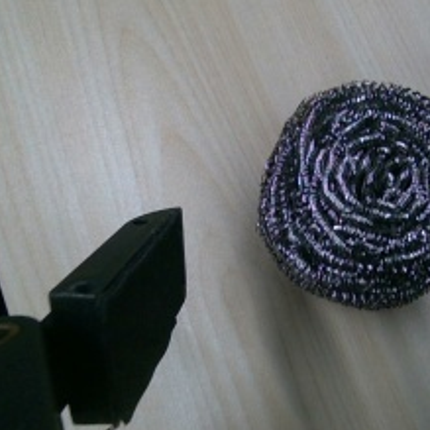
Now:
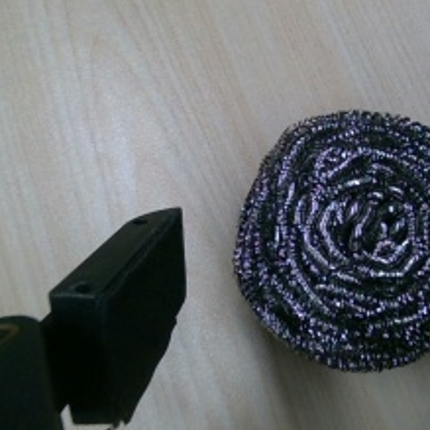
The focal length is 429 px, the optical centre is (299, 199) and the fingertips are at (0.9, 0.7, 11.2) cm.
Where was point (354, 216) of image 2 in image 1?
[366, 167]
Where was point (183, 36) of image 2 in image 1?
[203, 26]
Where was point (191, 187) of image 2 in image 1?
[213, 160]
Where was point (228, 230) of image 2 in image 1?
[247, 196]
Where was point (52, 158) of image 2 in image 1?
[83, 134]
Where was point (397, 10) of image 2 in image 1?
[394, 5]
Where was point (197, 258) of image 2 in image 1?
[219, 223]
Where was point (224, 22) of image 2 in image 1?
[241, 14]
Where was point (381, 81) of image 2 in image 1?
[382, 66]
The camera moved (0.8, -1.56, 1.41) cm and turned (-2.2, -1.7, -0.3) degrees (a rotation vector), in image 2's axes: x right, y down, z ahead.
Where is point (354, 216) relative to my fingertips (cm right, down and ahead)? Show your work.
In image 1: (366, 167)
Lens distortion: small
Without the rotation = (366, 167) rotated by (2.2, 1.7, 0.3) degrees = (380, 151)
Disparity in y = 151 - 216 = -65 px
Pixels from centre = 151 - 199 = -48 px
Depth = (focal length * move down - pixels from centre * move ahead) / disparity = (429 * (-1.56) - (-48) * 1.41) / (-65) = (-669.24 - (-67.68)) / (-65) = -601.56 / (-65) = 9.3 cm
Right of the camera = (x - centre x) * depth / focal length = (354 - 299) * 9.3 / 429 = 1.2 cm
Down from the camera = (y - centre y) * depth / focal length = (216 - 199) * 9.3 / 429 = 0.4 cm
From the fingertips = (right, down, depth) - fingertips = (1.2, 0.4, 9.3) - (0.9, 0.7, 11.2) = (0.3, -0.3, -1.9) cm
Is that point where the fingertips would close? yes
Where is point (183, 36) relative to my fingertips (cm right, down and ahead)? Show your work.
In image 1: (203, 26)
Lens distortion: small
Without the rotation = (203, 26) rotated by (2.2, 1.7, 0.3) degrees = (216, 7)
Disparity in x = 216 - 183 = 33 px
Pixels from centre = 216 - 299 = -83 px
Depth = (focal length * move right - pixels from centre * move ahead) / disparity = (429 * 0.8 - (-83) * 1.41) / 33 = (343.2 - (-117.03)) / 33 = 460.23 / 33 = 13.9 cm
Right of the camera = (x - centre x) * depth / focal length = (183 - 299) * 13.9 / 429 = -3.8 cm
Down from the camera = (y - centre y) * depth / focal length = (36 - 199) * 13.9 / 429 = -5.3 cm
From the fingertips = (right, down, depth) - fingertips = (-3.8, -5.3, 13.9) - (0.9, 0.7, 11.2) = (-4.7, -6.0, 2.7) cm
Is that point where the fingertips would close? no
